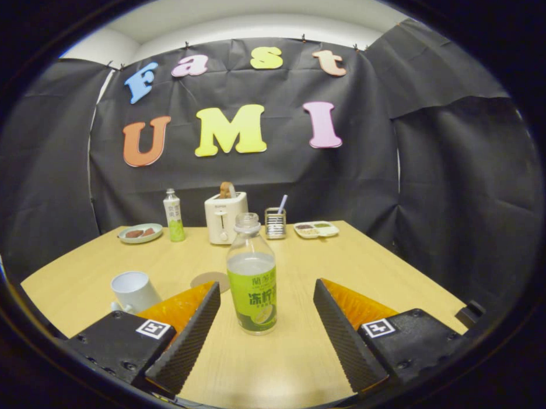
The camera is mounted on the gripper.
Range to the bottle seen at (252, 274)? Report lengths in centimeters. I'd estimate 19.1 cm.
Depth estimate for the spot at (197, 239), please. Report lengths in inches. Its depth is about 24.6 in.
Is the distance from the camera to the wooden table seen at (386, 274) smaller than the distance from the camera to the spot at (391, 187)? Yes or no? yes
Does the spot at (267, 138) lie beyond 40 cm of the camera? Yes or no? yes
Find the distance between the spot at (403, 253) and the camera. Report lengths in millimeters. Close to 818 mm.
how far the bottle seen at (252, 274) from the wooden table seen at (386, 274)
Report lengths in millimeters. 333 mm or so.
